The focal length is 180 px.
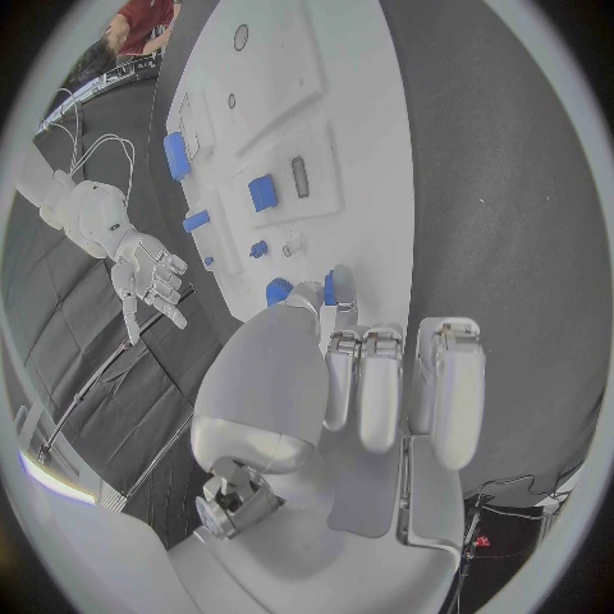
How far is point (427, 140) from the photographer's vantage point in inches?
2.70

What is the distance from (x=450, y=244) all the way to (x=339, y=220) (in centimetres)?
8.1

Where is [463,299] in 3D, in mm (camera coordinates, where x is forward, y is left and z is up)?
(95, -109, 4)

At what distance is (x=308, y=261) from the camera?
0.544 ft

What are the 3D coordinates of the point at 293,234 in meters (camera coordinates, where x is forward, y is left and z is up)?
(0.161, 0.016, 0.056)

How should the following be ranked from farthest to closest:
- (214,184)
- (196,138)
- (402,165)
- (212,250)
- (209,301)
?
(209,301), (212,250), (214,184), (196,138), (402,165)

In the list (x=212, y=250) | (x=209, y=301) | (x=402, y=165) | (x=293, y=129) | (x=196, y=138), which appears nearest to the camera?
(x=402, y=165)

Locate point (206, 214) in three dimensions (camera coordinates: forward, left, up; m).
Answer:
(0.217, 0.153, 0.111)

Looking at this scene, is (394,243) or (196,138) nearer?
(394,243)

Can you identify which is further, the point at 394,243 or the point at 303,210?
the point at 303,210

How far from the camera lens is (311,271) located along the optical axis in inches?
6.70

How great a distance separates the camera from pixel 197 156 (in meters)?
0.162

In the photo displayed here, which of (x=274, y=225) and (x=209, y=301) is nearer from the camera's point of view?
(x=274, y=225)

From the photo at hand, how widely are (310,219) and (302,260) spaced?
0.038 m

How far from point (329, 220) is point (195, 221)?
0.201m

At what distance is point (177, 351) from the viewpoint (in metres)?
0.995

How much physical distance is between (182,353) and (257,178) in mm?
1299

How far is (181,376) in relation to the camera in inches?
39.54

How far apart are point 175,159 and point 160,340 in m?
1.102

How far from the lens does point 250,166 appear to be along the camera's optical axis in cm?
13.9

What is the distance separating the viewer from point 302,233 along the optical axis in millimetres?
153

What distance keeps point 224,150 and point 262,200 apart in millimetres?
99

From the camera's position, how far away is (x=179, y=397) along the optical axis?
942mm
